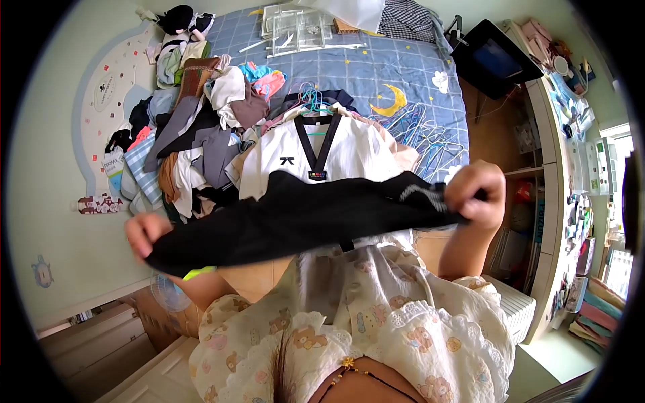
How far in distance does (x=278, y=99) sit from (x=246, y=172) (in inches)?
16.65

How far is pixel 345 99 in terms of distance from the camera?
86.7 centimetres

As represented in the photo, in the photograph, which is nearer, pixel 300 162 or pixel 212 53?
pixel 300 162

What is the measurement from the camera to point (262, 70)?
0.910 meters

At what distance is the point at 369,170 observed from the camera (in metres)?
0.762

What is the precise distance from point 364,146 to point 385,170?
0.122 meters

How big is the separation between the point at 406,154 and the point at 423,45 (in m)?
0.756

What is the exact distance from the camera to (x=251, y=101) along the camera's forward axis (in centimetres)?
88.5

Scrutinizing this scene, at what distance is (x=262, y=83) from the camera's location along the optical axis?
2.896 feet

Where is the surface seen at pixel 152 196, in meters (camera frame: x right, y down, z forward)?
(-0.983, -0.036, 0.896)

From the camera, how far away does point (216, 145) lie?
0.855m

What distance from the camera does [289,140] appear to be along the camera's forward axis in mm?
825

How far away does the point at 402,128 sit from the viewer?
0.869 m

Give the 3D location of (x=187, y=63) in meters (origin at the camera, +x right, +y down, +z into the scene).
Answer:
(-0.877, -0.906, 0.892)

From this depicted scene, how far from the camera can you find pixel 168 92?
966 mm

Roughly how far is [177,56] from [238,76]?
0.734m

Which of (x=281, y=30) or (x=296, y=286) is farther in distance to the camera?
(x=281, y=30)

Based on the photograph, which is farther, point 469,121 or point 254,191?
point 469,121

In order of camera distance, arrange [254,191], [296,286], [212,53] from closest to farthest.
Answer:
[296,286] < [254,191] < [212,53]

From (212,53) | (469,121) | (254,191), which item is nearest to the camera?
(254,191)

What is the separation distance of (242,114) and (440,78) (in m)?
1.069

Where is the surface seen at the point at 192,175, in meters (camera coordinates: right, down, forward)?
(-0.604, -0.130, 0.823)

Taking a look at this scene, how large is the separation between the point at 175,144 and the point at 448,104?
1.457 m
